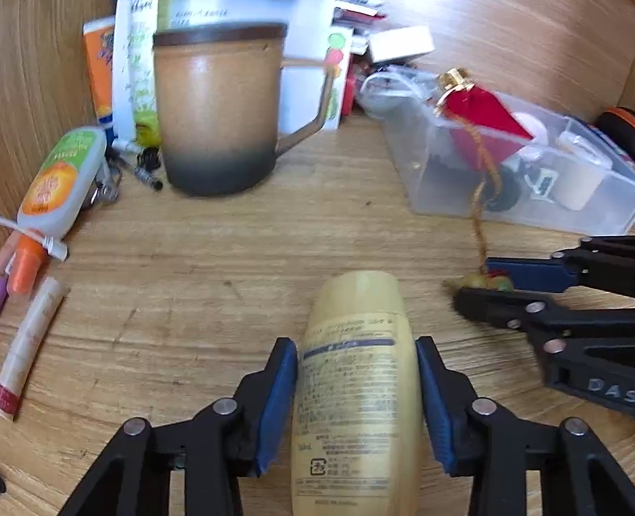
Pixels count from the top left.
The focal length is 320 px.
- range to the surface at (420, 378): 99 mm
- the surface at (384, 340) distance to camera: 102 mm
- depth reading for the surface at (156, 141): 253 mm
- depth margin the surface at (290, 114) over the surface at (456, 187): 88 mm
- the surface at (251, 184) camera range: 216 mm
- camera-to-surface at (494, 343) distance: 144 mm
